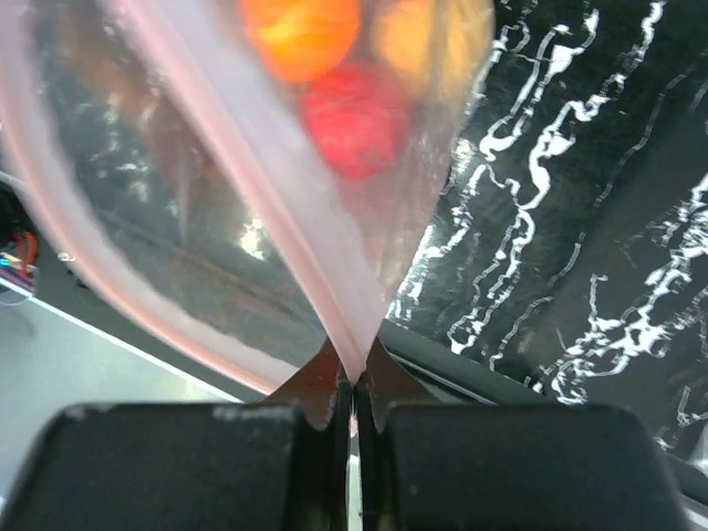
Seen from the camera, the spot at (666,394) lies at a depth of 38.7 centimetres.
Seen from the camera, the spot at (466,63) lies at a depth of 32.8 centimetres.
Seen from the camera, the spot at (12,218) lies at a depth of 42.8 centimetres.
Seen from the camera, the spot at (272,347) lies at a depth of 44.3 centimetres.
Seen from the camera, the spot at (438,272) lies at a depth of 38.7 centimetres.
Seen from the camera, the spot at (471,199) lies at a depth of 36.2 centimetres.
